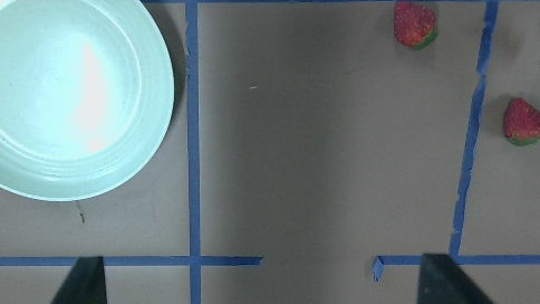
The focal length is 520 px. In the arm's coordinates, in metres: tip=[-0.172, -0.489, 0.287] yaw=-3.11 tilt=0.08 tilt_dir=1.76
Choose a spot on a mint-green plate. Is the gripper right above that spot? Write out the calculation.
Mint-green plate: at (49, 87)
Spot straight below the gripper: (239, 91)
Offset right in the image ≈ -0.156 m
Offset up in the image ≈ 0.008 m
Image right, in the arm's axes = (cos(yaw), sin(yaw)) = (cos(-3.11), sin(-3.11)) = (-1.000, -0.032)
Image up, in the arm's axes = (-sin(yaw), cos(yaw)) = (0.032, -1.000)
Move = offset right × image right + offset up × image up = -0.156 × (-1.000, -0.032) + 0.008 × (0.032, -1.000) = (0.156, -0.003) m
New position = tip + move = (-0.172, -0.489) + (0.156, -0.003) = (-0.016, -0.492) m
Length of the move = √(0.156² + (-0.003)²) = 0.156 m
Lined up (within 0.02 m)? 0.156 ≥ 0.02, so no
